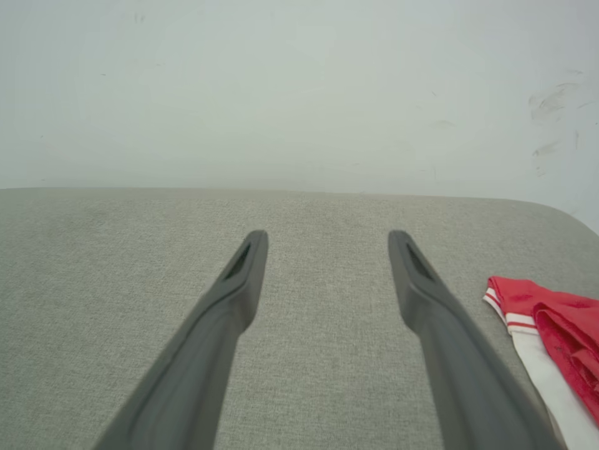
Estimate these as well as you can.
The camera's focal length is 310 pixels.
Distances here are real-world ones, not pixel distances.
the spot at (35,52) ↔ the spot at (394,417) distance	836 mm
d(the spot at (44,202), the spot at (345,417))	551 mm
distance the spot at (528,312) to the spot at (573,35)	511 mm
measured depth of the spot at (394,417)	201 mm
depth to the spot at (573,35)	448 mm
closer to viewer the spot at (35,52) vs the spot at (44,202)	the spot at (44,202)
